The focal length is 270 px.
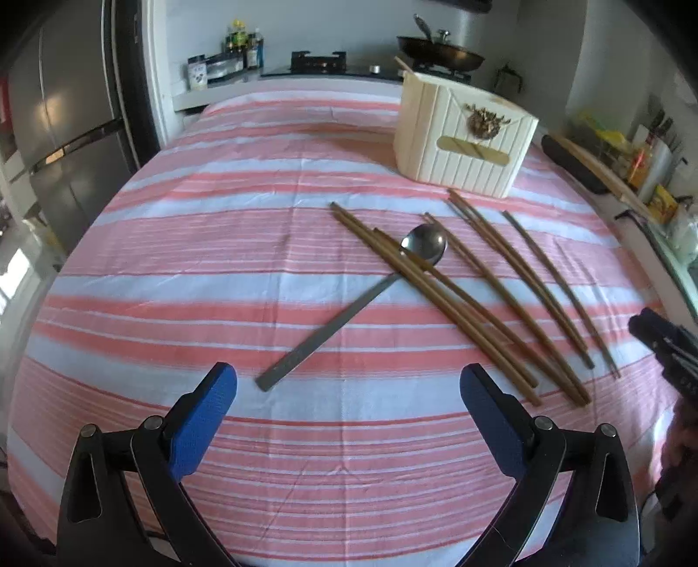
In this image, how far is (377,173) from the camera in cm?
30.2

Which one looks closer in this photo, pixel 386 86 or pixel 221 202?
pixel 221 202

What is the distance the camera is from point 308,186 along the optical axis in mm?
273

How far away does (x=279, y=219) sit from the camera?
0.235 meters

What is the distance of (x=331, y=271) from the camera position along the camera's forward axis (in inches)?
7.95

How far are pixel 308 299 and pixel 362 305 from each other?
37 millimetres

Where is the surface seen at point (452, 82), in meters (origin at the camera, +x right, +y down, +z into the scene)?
(0.154, -0.300, 0.284)

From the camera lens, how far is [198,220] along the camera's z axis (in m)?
0.231

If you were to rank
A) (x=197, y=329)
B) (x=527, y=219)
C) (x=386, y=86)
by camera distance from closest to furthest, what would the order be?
1. (x=197, y=329)
2. (x=527, y=219)
3. (x=386, y=86)

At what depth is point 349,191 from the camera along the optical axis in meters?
0.271

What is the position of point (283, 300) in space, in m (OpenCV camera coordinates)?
(-0.044, 0.008, 0.182)

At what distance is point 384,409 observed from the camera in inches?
5.54

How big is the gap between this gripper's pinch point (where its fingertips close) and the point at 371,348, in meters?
0.038

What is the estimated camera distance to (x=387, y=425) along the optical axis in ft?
0.442

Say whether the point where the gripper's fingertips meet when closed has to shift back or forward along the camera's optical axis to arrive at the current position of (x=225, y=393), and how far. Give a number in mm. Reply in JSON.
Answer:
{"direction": "back", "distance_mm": 37}

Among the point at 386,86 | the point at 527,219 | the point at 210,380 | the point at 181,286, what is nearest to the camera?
the point at 210,380

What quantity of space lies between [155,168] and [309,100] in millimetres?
389

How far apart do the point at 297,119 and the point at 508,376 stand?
0.503m

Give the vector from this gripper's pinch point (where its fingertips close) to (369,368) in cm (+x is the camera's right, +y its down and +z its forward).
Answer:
(1.4, 1.3, 2.6)

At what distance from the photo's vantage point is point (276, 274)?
19.7 centimetres

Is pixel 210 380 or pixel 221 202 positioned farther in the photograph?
pixel 221 202

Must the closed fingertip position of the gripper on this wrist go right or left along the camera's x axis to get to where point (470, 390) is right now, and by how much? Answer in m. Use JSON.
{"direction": "right", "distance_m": 0.048}

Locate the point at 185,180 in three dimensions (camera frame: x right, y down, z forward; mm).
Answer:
(-205, -137, 277)

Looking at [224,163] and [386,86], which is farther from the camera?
[386,86]

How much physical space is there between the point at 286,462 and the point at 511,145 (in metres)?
0.366

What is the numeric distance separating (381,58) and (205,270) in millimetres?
1212

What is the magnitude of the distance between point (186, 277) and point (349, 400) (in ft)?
0.507
